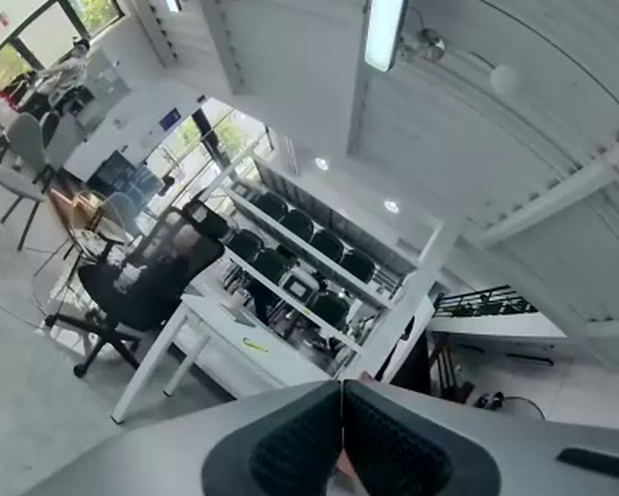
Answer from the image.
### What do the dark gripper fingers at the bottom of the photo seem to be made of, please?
They seem to be made of a textured rubber or plastic.

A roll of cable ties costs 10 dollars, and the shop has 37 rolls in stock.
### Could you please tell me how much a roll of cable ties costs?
A roll of cable ties costs 10 dollars.

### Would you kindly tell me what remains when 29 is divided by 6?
The remainder is 5, since 6 times 4 is 24.

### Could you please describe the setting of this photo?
It appears to be a bright indoor office or workspace with tables and chairs.

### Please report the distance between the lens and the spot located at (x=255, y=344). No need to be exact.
4 ft.

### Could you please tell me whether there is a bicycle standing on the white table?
No, there isn't.

